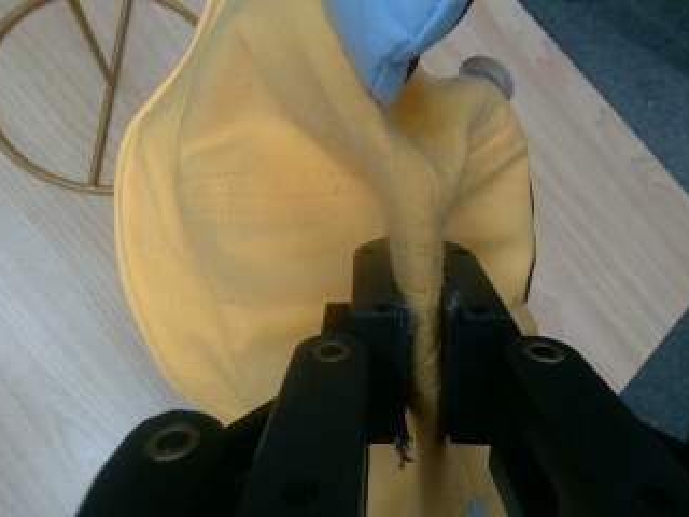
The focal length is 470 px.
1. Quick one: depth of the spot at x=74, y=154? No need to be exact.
31 centimeters
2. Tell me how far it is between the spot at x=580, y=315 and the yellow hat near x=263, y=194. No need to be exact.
30 centimeters
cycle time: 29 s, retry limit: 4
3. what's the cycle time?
29 s
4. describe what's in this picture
A black gripper is pinching a yellow fabric item with a light blue part, above a pale wood-grain table with a brass-coloured wire ring at the upper left.
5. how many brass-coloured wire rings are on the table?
one
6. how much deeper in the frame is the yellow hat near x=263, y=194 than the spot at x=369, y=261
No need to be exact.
4 centimeters
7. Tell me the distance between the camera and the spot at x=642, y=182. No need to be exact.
39 centimeters
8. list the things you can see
yellow and blue fabric item, black gripper, table, brass-coloured wire ring, dark carpet
